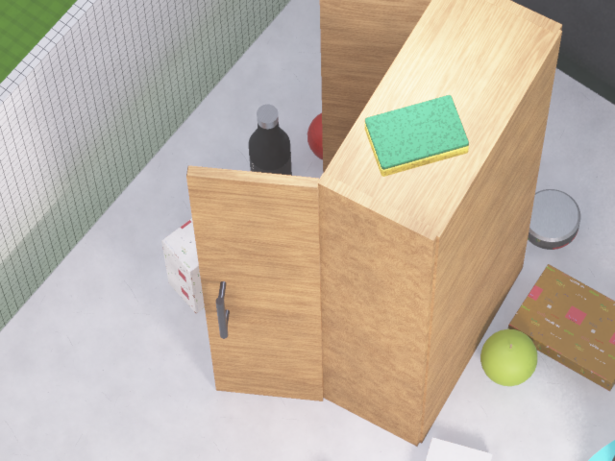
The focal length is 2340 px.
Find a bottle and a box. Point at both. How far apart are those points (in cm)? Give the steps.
Bottle: pixel (269, 144), depth: about 328.8 cm
Box: pixel (571, 325), depth: about 331.5 cm
Offset across the image: about 49.7 cm
Depth offset = 331.5 - 328.8 = 2.7 cm
Total distance = sqrt(offset across the image^2 + depth offset^2) = sqrt(49.7^2 + 2.7^2) = 49.8 cm
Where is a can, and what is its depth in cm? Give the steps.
Location: (553, 219)
Opposite edges: (550, 248), (560, 191)
Span in pixels = sqrt((560 - 550)^2 + (248 - 191)^2) = 58 px
Actual span: about 8.7 cm
Depth = focal length * actual span / span in pixels = 2340 * 8.7 / 58 = 351.0 cm
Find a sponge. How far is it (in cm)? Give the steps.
Location: (416, 135)
Opposite edges: (371, 148), (461, 122)
Span in pixels = sqrt((461 - 371)^2 + (148 - 122)^2) = 94 px
Actual span: about 10.8 cm
Depth = focal length * actual span / span in pixels = 2340 * 10.8 / 94 = 268.9 cm
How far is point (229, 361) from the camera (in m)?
3.206
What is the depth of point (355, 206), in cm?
268.9
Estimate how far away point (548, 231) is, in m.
3.375
